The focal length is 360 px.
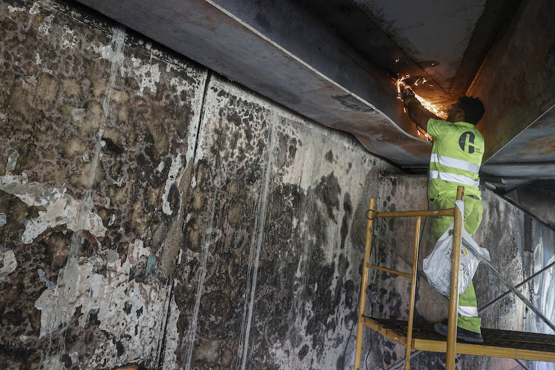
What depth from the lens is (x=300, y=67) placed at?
222 centimetres

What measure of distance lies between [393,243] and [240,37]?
10.1ft

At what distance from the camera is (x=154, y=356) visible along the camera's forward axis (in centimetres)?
216

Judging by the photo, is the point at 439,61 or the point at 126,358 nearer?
the point at 126,358

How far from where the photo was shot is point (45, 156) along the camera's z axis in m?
1.62

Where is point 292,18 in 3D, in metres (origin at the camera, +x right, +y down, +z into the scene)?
(0.08, -1.07, 2.24)

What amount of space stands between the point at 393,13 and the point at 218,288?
226 cm

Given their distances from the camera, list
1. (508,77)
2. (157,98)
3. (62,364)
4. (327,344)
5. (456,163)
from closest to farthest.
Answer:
(62,364)
(157,98)
(508,77)
(456,163)
(327,344)

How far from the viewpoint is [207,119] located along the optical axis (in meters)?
2.38

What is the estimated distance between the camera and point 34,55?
1.57 metres

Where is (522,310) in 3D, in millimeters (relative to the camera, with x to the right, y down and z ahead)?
(3808, 1944, 6162)

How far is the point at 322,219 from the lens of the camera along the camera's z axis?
349 cm

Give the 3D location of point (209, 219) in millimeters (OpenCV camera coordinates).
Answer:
(-483, 231, 2433)

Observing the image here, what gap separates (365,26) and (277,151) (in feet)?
3.75

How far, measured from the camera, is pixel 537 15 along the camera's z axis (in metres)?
2.08

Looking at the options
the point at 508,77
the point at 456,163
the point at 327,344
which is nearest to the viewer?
the point at 508,77

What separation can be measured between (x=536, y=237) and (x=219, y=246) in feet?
19.9

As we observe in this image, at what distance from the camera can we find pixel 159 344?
218 centimetres

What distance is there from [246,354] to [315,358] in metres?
1.01

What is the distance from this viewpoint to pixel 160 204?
212cm

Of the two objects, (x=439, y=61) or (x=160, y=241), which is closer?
(x=160, y=241)

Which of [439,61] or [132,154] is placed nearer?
[132,154]

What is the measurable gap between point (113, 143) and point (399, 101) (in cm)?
265
